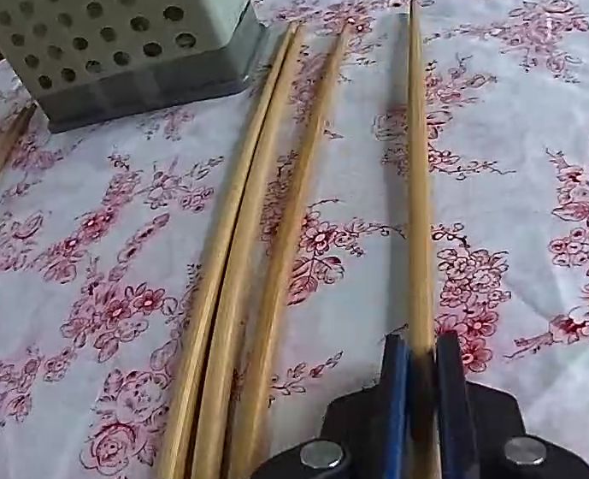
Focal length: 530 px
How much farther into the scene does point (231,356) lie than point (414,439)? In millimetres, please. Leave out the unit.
33
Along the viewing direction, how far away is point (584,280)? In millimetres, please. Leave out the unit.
128
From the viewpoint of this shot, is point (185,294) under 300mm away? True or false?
True.
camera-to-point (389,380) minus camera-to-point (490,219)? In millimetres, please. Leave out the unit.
-50
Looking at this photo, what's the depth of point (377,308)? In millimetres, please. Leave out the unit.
145
